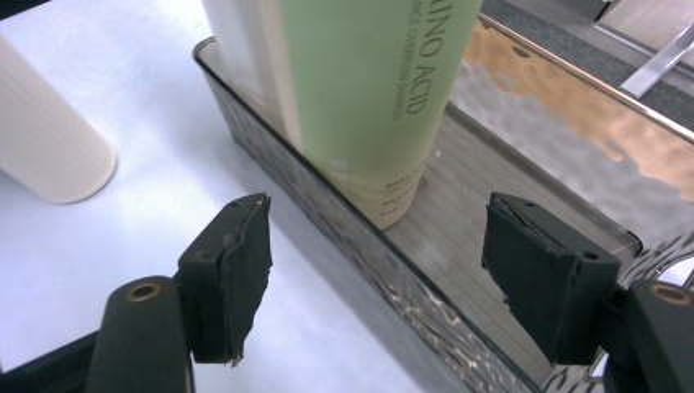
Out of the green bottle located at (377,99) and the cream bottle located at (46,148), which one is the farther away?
The cream bottle.
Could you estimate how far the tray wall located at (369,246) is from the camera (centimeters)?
Roughly 16.6 cm.
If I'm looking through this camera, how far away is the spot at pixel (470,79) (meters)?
Roughly 0.256 m.
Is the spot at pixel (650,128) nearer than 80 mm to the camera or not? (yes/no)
No.
